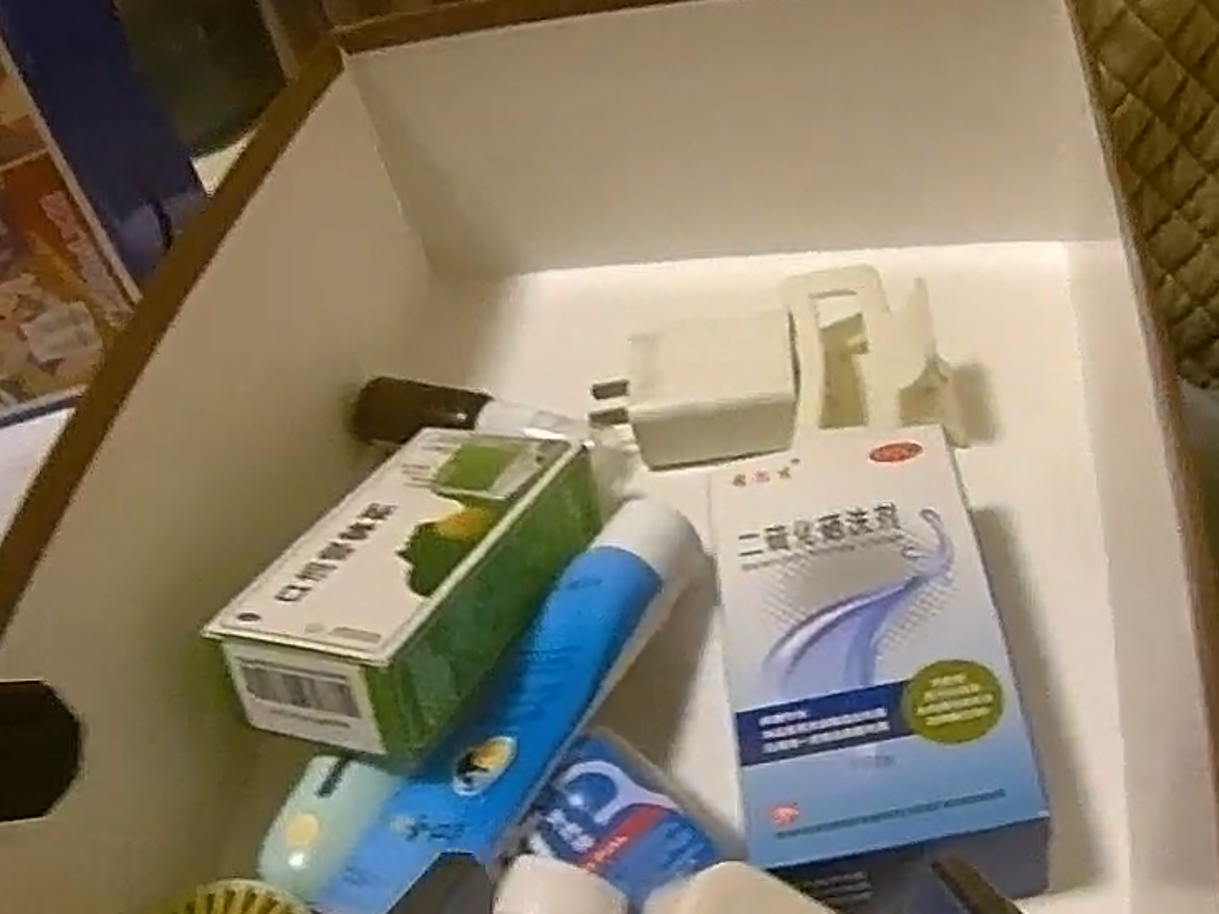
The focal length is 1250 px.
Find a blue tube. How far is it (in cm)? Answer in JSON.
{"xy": [542, 701], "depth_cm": 30.1}
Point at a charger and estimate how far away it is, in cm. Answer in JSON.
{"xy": [708, 394], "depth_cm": 36.5}
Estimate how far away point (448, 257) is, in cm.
45.8
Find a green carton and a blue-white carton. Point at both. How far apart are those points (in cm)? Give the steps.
Green carton: at (409, 610), depth ≈ 28.7 cm
Blue-white carton: at (873, 651), depth ≈ 27.9 cm
Gap in the image plane ≈ 10.8 cm
Depth gap = 28.7 − 27.9 = 0.8 cm
Distance = √(gap in the image plane² + depth gap²) = √(10.8² + 0.8²) = 10.8 cm
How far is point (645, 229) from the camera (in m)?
0.438
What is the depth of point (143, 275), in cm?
43.9
